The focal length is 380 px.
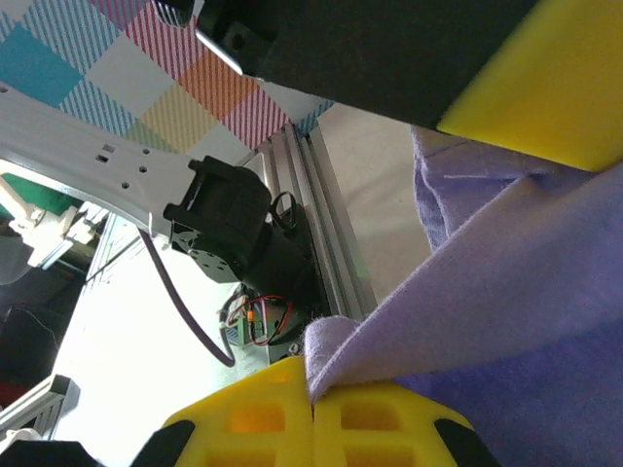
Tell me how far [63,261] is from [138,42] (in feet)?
2.941

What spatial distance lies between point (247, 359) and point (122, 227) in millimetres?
642

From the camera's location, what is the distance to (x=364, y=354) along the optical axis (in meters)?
0.073

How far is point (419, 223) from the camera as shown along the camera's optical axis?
0.340m

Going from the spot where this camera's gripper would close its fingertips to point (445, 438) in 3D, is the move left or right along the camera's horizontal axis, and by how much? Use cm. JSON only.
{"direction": "right", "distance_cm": 2.0}

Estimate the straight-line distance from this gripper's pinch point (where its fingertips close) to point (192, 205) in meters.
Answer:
0.234

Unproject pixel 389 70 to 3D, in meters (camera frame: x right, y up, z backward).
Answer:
(0.014, 0.027, -0.063)

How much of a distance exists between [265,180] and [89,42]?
290 millimetres

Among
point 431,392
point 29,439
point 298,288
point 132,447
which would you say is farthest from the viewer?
point 29,439

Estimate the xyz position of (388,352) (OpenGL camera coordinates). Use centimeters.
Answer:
(1.6, -2.3, -7.5)

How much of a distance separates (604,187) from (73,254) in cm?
130.2

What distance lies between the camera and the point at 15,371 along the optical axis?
7.913 ft

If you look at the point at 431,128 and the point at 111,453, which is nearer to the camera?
the point at 431,128

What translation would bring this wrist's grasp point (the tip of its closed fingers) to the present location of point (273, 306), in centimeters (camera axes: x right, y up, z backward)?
(-3.5, -3.7, -29.0)

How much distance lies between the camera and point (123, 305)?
2.130 ft

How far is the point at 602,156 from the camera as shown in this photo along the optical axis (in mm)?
70

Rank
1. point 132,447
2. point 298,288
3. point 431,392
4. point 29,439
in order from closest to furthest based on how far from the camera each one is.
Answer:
point 431,392
point 298,288
point 132,447
point 29,439

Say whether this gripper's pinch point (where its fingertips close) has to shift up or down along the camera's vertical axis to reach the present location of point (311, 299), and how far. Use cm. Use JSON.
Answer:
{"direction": "down", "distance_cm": 2.7}

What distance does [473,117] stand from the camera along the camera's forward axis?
0.064 metres

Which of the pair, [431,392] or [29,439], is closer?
[431,392]

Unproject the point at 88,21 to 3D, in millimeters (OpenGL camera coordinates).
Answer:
(-278, 271, -481)

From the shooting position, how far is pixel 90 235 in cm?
108.6

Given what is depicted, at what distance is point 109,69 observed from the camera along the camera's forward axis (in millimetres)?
522

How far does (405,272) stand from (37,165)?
29.7cm

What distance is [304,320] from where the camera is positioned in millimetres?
359

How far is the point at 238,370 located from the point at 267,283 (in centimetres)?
10.1

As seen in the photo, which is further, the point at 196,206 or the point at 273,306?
the point at 273,306
